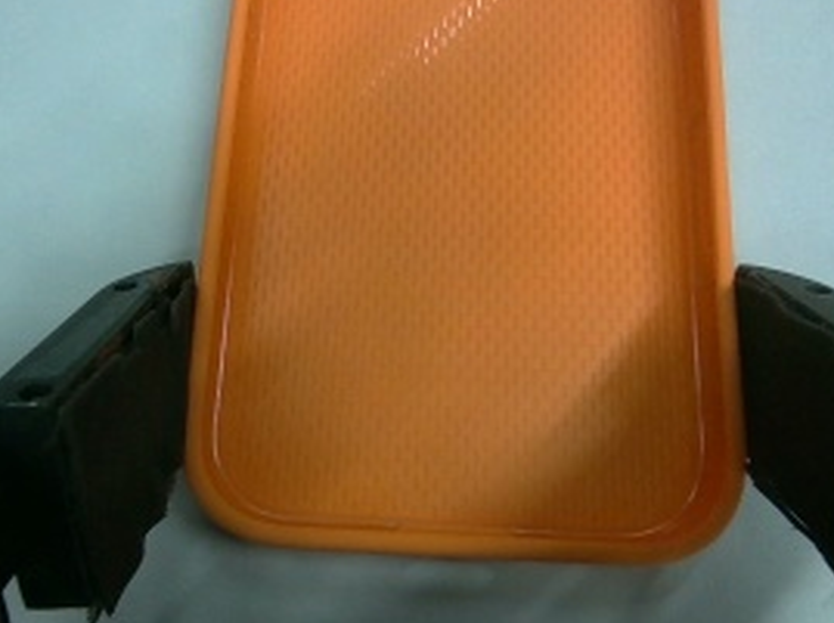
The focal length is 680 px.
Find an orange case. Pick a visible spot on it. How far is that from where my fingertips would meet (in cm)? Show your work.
Where the fingertips would meet: at (454, 327), depth ≈ 11.4 cm
Orange case: at (466, 370), depth ≈ 9.0 cm
Forward = object depth − fingertip depth = 9.0 − 11.4 = -2.4 cm
Right of the fingertips ≈ 0.0 cm
Down from the fingertips ≈ 0.4 cm
Straight-line distance = √(forward² + right² + down²) = √((-2.4)² + 0.0² + 0.4²) = 2.4 cm
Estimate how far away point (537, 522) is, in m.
0.09
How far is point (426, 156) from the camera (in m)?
0.10
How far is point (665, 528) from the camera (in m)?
0.09
